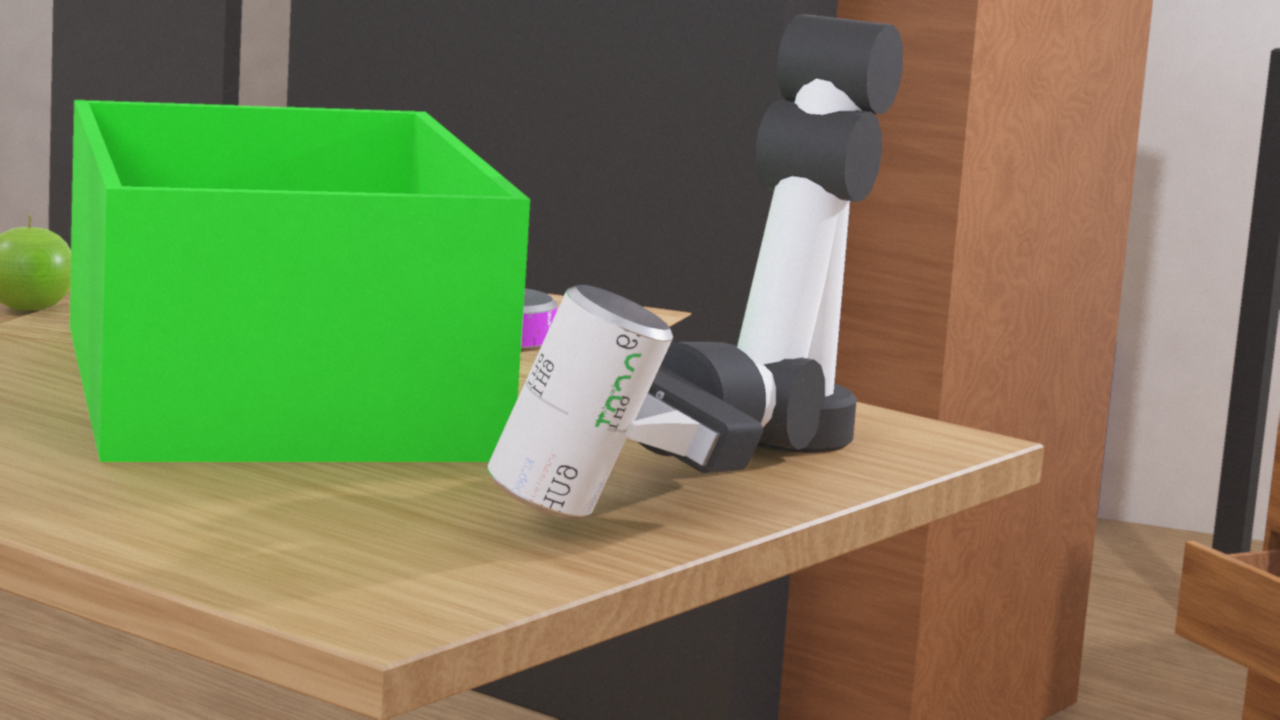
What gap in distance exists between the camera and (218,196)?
5.415ft

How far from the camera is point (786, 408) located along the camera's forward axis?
1.757 m

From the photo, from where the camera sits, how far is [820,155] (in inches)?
69.73

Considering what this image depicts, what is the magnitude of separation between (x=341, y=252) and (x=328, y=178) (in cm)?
37.3

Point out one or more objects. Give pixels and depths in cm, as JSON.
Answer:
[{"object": "can", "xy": [579, 402], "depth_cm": 153.0}]

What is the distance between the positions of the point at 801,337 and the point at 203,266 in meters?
0.395

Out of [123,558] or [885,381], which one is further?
[885,381]

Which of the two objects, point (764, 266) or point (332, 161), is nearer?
point (764, 266)

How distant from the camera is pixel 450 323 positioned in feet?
5.594

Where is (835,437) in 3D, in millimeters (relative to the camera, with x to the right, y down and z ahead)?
(130, 52, 1815)

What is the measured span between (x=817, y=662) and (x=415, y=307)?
156.2 centimetres

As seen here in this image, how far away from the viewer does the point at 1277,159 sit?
11.887ft

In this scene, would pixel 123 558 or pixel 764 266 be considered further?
pixel 764 266

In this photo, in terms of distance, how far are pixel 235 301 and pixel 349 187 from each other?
1.282 ft

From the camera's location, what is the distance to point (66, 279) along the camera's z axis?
206.0 centimetres

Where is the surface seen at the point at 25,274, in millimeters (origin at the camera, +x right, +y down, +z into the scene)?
(-460, -64, 2038)

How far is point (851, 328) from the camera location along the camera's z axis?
3.079 m

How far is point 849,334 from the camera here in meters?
3.082
